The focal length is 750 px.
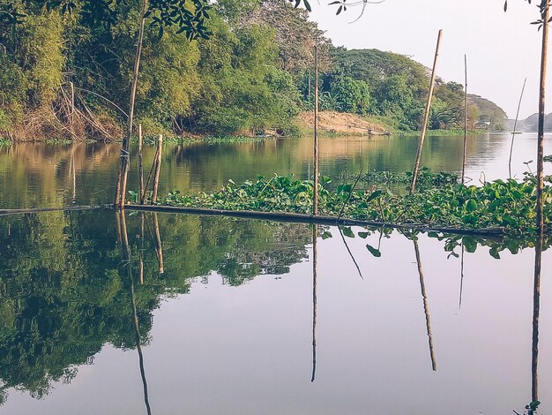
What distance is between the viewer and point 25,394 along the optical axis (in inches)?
180

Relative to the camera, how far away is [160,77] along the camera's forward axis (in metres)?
35.0

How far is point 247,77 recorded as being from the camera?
1777 inches

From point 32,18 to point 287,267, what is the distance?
78.0ft

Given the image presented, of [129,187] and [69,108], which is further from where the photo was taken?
[69,108]

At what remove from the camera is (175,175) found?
19469 millimetres

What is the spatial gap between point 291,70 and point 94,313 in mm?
57766

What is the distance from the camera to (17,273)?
295 inches

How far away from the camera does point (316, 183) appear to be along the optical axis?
1077cm

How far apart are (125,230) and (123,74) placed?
25.9 metres

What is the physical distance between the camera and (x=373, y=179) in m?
19.2

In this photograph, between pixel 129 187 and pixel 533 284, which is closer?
pixel 533 284

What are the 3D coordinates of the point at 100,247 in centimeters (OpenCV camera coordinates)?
(-210, 48, 896)

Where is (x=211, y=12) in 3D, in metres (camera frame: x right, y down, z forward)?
(-3.49, -10.47, 40.19)

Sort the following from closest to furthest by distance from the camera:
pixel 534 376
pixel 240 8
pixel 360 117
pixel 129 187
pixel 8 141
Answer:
1. pixel 534 376
2. pixel 129 187
3. pixel 8 141
4. pixel 240 8
5. pixel 360 117

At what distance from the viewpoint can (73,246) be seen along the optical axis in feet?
29.6

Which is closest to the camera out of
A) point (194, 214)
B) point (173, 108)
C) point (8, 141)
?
point (194, 214)

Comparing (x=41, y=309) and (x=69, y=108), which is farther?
(x=69, y=108)

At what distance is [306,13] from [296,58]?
23.2 ft

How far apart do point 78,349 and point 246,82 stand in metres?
40.4

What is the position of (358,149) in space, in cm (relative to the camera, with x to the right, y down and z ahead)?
(405, -284, 3666)

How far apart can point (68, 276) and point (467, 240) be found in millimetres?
5297

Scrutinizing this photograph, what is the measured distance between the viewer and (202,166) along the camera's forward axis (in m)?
22.5
